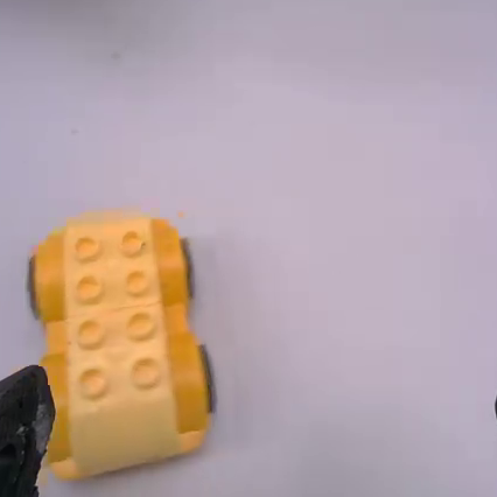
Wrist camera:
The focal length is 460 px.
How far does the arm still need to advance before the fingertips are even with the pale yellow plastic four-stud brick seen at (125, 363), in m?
approx. 0.042m

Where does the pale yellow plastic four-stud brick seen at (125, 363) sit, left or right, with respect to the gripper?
left

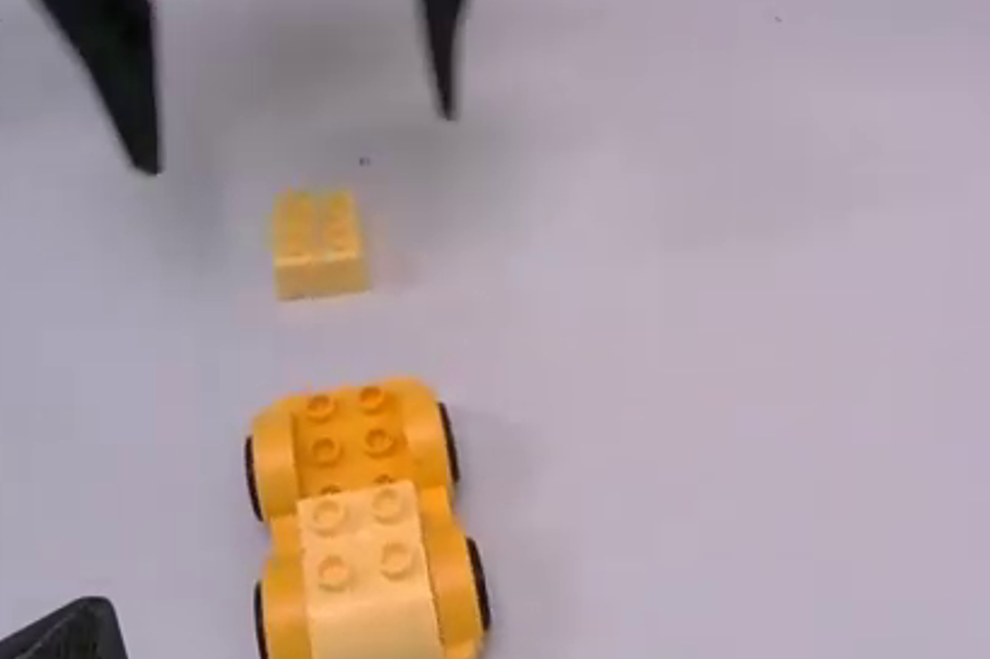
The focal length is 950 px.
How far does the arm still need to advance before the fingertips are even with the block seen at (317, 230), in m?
approx. 0.251m

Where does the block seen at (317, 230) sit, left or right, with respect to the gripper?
left

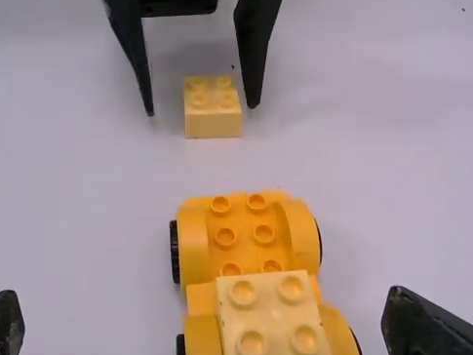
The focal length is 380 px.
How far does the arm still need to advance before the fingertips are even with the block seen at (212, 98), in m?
approx. 0.145m

